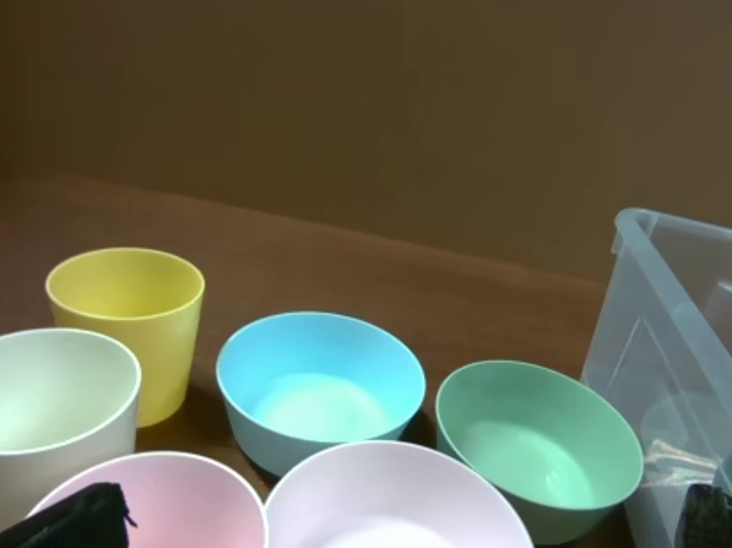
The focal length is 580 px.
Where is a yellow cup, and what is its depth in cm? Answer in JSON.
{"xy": [124, 290], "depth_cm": 33.5}
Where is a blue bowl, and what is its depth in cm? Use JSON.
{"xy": [320, 377], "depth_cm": 38.8}
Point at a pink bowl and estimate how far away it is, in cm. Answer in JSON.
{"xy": [198, 538], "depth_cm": 21.9}
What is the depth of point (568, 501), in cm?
33.7
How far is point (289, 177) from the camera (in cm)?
60.3
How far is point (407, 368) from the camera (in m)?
0.355
